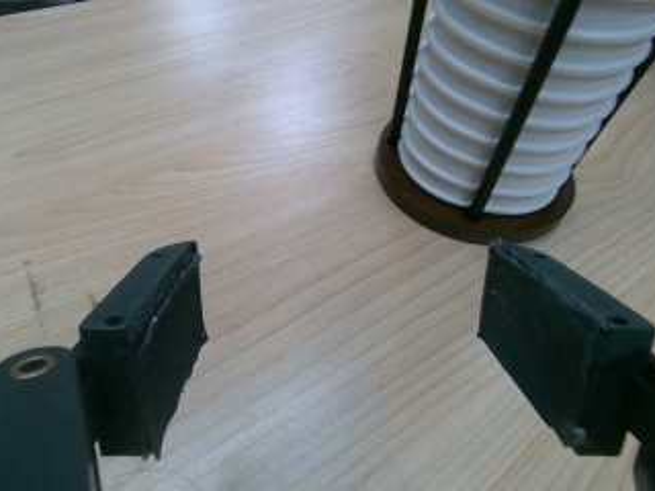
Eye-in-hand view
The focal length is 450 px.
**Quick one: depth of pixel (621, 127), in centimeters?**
Close to 30.9cm.

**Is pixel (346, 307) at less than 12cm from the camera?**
No.

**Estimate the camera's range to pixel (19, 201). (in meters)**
Depth: 0.214m.

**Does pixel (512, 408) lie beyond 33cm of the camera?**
No.

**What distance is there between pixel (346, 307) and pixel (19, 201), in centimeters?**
roughly 17.3cm

